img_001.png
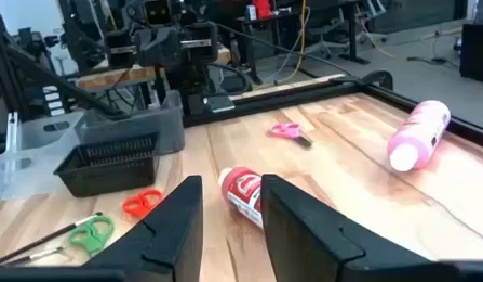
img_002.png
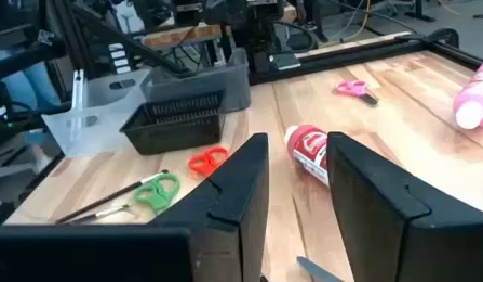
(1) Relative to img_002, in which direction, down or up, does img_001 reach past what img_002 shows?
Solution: up
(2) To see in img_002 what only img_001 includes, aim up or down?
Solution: up
